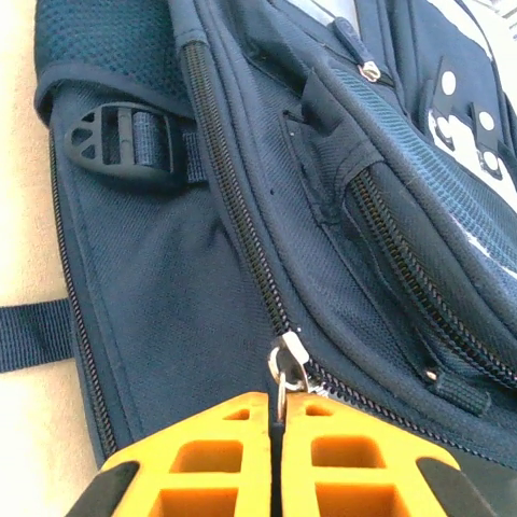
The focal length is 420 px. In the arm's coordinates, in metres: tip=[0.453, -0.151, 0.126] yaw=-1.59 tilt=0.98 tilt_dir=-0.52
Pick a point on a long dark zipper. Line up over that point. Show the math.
Long dark zipper: at (99, 411)
Where the gripper would land: (178, 410)
Offset right in the image ≈ -0.020 m
Offset up in the image ≈ -0.001 m
Image right, in the arm's axes = (cos(yaw), sin(yaw)) = (cos(-1.59), sin(-1.59)) = (-0.019, -1.000)
Image up, in the arm's axes = (-sin(yaw), cos(yaw)) = (1.000, -0.019)
Move = offset right * image right + offset up * image up = -0.020 * (-0.019, -1.000) + (-0.001) * (1.000, -0.019) = (-0.001, 0.020) m
Target = tip + move = (0.453, -0.151) + (-0.001, 0.020) = (0.452, -0.131) m
Length of the move = sqrt((-0.001)^2 + 0.020^2) = 0.02002 m
Lined up before moving (within 0.02 m)? 0.02002 >= 0.02, so no
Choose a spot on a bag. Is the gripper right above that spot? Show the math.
Bag: at (401, 234)
Where the gripper would land: (178, 410)
Offset right in the image ≈ 0.023 m
Offset up in the image ≈ 0.040 m
Image right, in the arm's axes = (cos(yaw), sin(yaw)) = (cos(-1.59), sin(-1.59)) = (-0.019, -1.000)
Image up, in the arm's axes = (-sin(yaw), cos(yaw)) = (1.000, -0.019)
Move = offset right * image right + offset up * image up = 0.023 * (-0.019, -1.000) + 0.040 * (1.000, -0.019) = (0.040, -0.024) m
Target = tip + move = (0.453, -0.151) + (0.040, -0.024) = (0.493, -0.175) m
Length of the move = sqrt(0.040^2 + (-0.024)^2) = 0.047 m
Lined up (within 0.02 m)? 0.047 >= 0.02, so no
